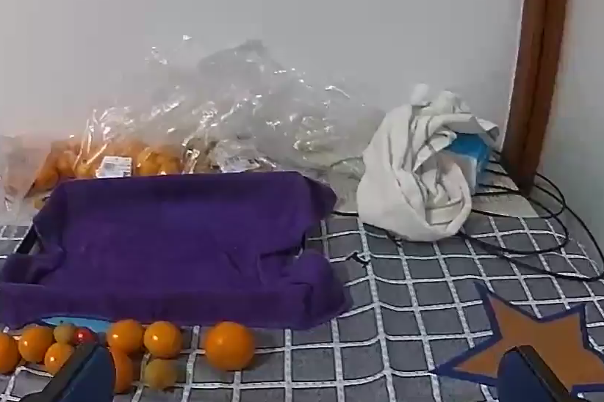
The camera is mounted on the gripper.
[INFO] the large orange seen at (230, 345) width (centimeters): 4.3
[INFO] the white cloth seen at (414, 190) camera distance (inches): 18.9
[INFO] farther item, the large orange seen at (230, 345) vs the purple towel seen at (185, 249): purple towel
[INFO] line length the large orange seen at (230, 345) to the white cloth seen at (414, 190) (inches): 10.0
